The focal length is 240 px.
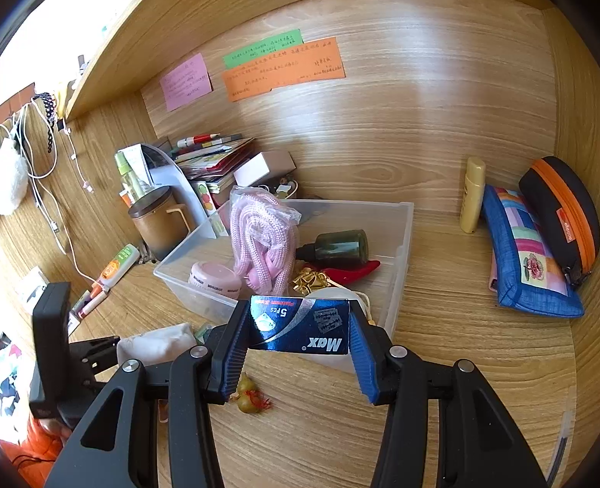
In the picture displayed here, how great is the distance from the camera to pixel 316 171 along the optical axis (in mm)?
380

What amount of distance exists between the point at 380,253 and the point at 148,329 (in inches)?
12.88

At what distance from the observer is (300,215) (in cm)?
21.9

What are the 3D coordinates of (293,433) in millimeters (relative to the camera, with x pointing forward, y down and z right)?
(147, 152, -4)

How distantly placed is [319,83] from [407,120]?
134 millimetres

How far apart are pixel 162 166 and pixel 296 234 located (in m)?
0.286

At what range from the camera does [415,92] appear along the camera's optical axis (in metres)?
0.236

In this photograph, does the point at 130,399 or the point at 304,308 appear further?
the point at 304,308

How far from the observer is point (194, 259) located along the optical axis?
0.290m

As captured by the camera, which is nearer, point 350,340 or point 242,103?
point 350,340

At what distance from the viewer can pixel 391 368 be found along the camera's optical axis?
0.071 metres

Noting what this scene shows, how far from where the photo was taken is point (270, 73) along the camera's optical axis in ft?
0.970

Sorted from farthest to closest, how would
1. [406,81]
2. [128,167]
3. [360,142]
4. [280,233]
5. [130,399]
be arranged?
[128,167] > [360,142] > [406,81] > [280,233] > [130,399]

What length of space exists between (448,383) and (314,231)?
0.252 m

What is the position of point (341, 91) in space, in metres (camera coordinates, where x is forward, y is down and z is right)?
(0.280, -0.214, 0.059)

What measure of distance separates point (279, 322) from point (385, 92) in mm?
308

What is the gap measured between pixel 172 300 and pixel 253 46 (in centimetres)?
40.7

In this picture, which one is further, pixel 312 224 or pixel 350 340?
pixel 312 224

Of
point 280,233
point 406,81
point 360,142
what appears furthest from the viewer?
point 360,142

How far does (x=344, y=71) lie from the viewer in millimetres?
258

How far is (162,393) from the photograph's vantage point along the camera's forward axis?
59 mm

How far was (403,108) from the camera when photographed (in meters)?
0.259

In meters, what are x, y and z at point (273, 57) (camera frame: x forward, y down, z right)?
(0.273, -0.280, -0.038)
